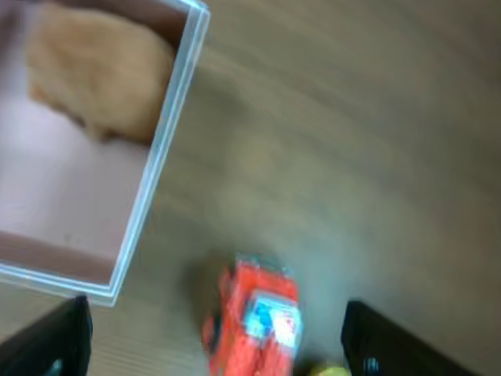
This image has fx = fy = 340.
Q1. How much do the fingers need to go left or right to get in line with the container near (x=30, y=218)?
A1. left: 0.159 m

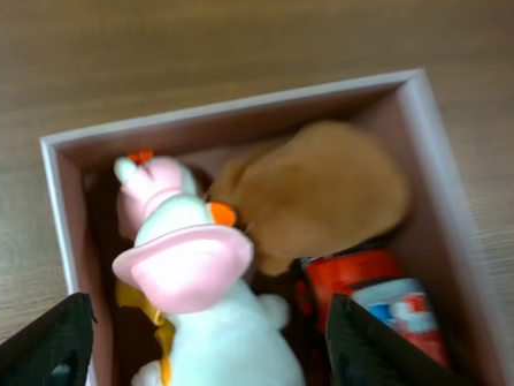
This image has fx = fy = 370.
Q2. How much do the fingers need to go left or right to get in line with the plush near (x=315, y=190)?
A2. right: 0.052 m

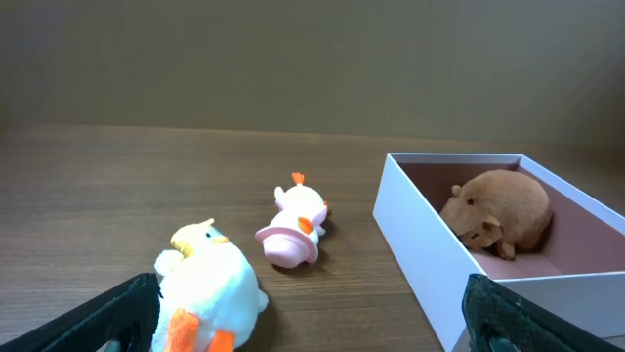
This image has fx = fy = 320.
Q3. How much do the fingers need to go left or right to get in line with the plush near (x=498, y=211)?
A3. right: 0.196 m

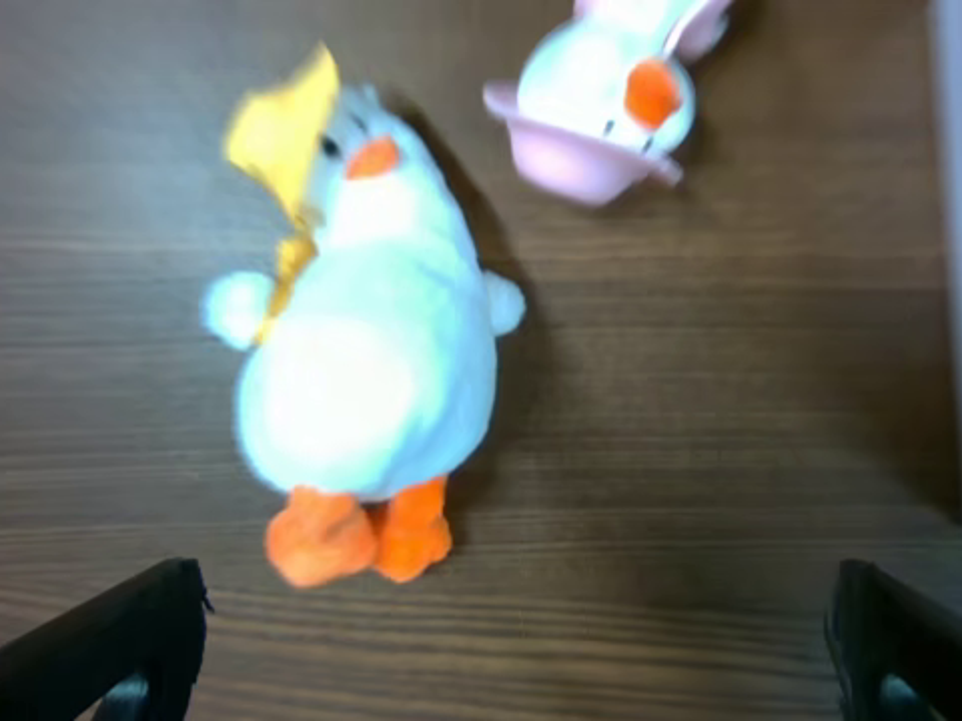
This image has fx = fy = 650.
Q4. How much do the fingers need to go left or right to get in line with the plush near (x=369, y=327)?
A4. left: 0.040 m

